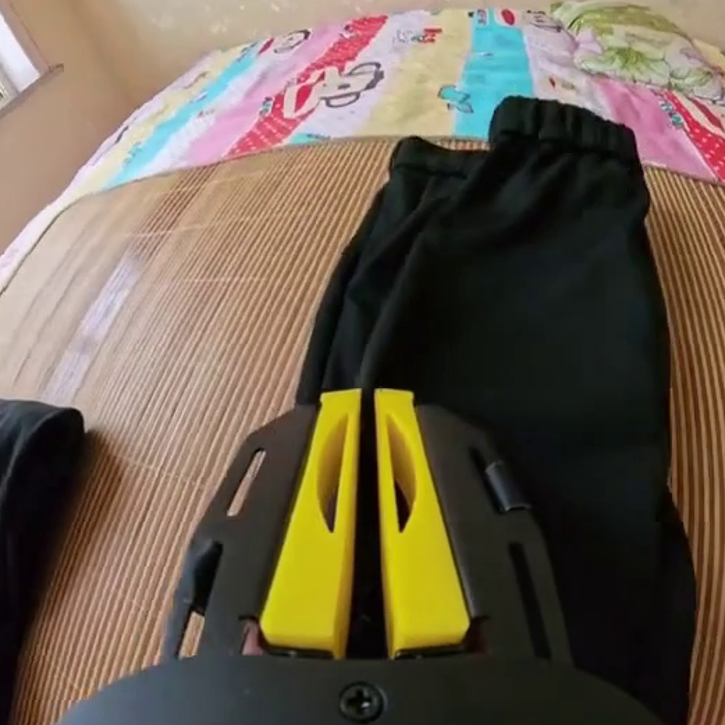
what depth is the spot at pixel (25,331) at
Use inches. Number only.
16.1
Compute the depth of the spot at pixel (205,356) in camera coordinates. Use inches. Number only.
11.5
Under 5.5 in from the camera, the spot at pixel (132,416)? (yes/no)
No
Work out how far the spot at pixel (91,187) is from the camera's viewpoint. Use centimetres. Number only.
62.8
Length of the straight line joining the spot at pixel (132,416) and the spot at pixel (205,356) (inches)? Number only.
3.0
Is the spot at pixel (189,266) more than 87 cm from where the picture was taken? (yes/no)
No
